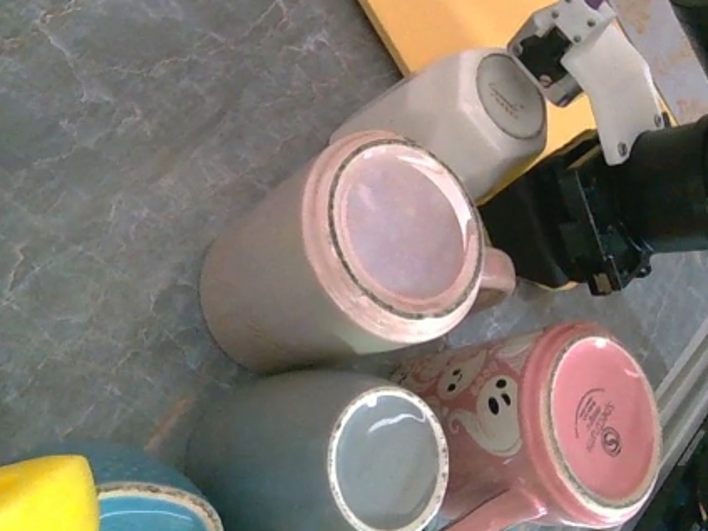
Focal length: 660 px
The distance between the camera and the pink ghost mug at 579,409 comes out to 27.6 centimetres.
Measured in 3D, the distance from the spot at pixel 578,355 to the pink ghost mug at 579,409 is 2.2 centimetres.
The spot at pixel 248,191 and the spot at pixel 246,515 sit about 16.4 centimetres from each other.
